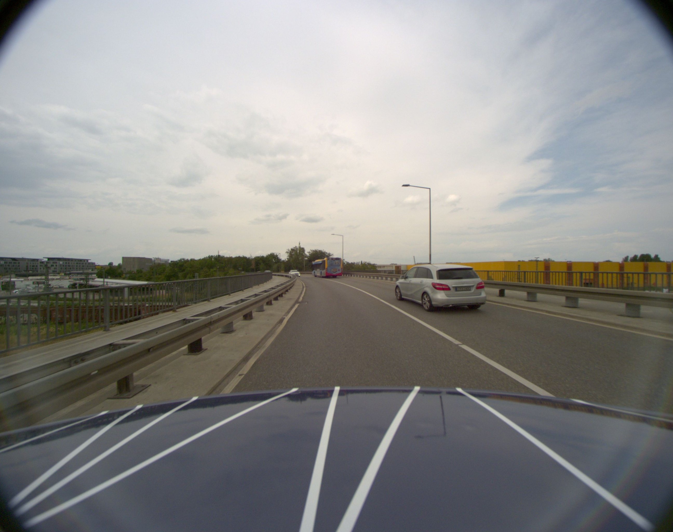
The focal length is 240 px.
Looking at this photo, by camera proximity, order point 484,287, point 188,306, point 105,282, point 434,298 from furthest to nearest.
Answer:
point 105,282 → point 188,306 → point 434,298 → point 484,287

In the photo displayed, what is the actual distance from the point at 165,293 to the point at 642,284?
14.8 m

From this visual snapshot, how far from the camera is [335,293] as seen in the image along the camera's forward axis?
15526 mm

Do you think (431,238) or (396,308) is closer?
(396,308)

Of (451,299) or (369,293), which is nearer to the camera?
(451,299)

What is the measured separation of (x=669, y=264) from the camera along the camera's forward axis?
537 centimetres

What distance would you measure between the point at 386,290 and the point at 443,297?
8.99 metres

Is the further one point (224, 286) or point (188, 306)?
point (224, 286)

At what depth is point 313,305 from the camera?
422 inches

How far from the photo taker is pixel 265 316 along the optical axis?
26.2 ft

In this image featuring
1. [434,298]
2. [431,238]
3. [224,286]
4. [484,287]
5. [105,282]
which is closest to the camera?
[484,287]

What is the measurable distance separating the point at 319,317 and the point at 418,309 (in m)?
3.75

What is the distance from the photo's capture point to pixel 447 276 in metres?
6.70

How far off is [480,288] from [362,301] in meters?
5.73

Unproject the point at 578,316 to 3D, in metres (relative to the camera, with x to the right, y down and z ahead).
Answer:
(6.58, 1.29, 6.47)

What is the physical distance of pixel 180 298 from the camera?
26.5 feet

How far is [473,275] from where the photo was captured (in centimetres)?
629

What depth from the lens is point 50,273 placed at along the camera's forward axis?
5653cm

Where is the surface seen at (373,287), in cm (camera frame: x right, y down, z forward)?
(274, 145, 1827)

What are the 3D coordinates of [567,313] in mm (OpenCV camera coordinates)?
(6543, 1290, 6733)

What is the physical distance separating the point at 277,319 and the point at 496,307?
6.25 m

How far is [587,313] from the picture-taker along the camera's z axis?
6708 millimetres

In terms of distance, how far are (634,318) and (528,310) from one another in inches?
85.2
